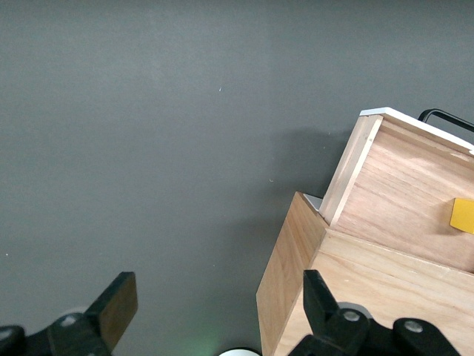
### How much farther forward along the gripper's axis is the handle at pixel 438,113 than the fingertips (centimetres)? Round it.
27 centimetres.

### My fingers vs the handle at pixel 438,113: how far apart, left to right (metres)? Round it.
0.31 metres to the right.

